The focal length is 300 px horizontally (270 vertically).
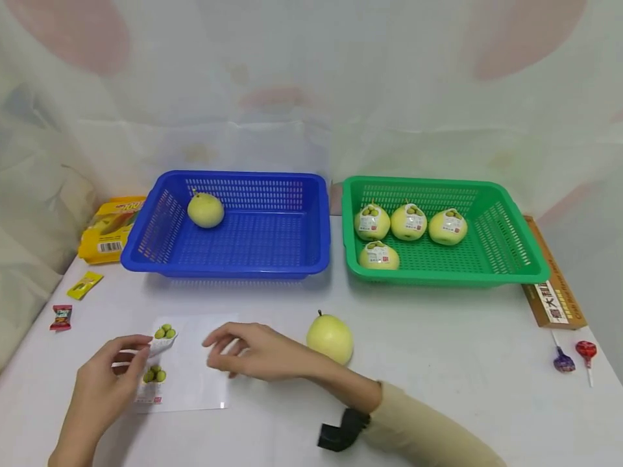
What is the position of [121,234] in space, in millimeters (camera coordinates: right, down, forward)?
(-373, 3, 599)

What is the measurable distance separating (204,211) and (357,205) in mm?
334

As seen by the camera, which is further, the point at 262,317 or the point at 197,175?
the point at 197,175

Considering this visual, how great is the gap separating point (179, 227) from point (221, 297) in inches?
8.41

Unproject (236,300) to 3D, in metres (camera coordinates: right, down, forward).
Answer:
(-0.144, 0.142, 0.586)

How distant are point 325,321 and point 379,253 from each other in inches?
6.71

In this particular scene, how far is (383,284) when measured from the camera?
61.3cm

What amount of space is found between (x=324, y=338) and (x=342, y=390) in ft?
0.36

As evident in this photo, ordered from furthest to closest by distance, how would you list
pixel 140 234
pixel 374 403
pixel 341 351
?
pixel 140 234 → pixel 341 351 → pixel 374 403

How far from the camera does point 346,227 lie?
0.58 metres

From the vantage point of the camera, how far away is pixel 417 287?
609mm

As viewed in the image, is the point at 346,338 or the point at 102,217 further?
the point at 102,217

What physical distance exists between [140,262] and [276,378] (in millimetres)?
339

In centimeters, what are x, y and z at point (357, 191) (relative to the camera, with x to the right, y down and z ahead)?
(10.2, -10.4, 67.6)

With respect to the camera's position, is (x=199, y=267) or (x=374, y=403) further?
(x=199, y=267)

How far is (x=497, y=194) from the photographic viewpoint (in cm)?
64.5

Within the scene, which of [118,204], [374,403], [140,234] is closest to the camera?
[374,403]

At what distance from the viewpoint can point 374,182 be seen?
65.3 cm

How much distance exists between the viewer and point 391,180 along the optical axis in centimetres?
64.7

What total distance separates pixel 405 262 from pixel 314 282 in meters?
0.20

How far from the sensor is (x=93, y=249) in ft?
1.93

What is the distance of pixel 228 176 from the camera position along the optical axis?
0.67 meters

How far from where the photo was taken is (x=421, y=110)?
52.7 centimetres
